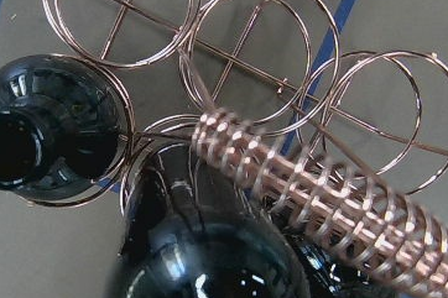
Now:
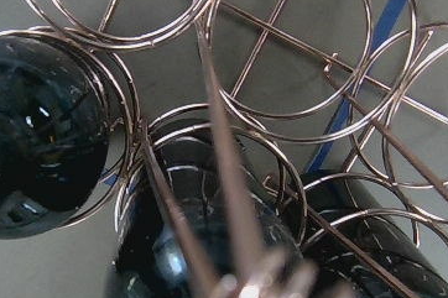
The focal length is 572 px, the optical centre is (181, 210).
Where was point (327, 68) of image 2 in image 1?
[280, 90]
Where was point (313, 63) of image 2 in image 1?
[269, 87]
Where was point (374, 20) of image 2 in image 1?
[313, 52]
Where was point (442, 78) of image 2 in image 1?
[369, 97]
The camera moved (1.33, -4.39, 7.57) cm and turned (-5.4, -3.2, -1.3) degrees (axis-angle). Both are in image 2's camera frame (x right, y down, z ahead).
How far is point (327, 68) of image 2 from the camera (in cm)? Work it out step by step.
In image 1: (280, 90)
Lens distortion: small
With the camera's turn undone = (280, 90) rotated by (5.4, 3.2, 1.3) degrees = (320, 33)
Shift in y = 33 - 68 = -35 px
Pixels from centre = 33 - 210 = -177 px
Depth = (focal length · move down - pixels from centre · move ahead) / shift = (572 · (-4.39) - (-177) · 7.57) / (-35) = (-2511.08 - (-1339.89)) / (-35) = -1171.19 / (-35) = 33.5 cm
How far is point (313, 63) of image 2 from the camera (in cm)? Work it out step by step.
In image 1: (269, 87)
Lens distortion: small
With the camera's turn undone = (269, 87) rotated by (5.4, 3.2, 1.3) degrees = (308, 30)
Shift in y = 30 - 63 = -33 px
Pixels from centre = 30 - 210 = -180 px
Depth = (focal length · move down - pixels from centre · move ahead) / shift = (572 · (-4.39) - (-180) · 7.57) / (-33) = (-2511.08 - (-1362.6)) / (-33) = -1148.48 / (-33) = 34.8 cm
